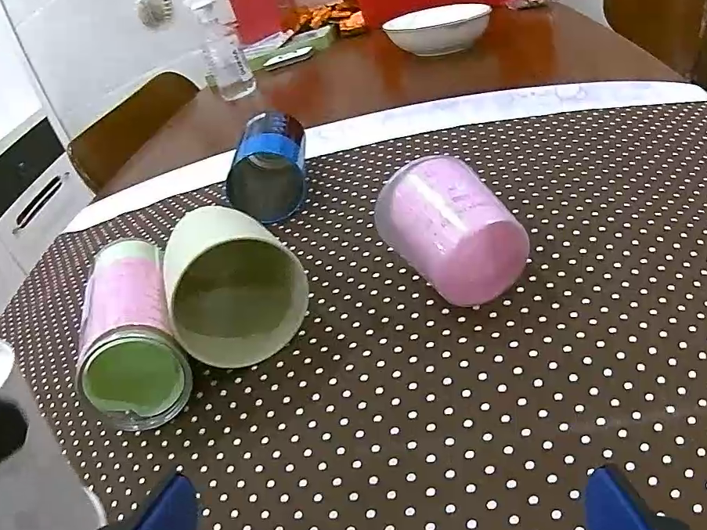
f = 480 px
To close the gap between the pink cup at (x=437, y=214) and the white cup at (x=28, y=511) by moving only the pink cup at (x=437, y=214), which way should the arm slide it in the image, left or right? left
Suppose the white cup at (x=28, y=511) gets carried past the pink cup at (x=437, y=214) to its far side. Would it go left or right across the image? right
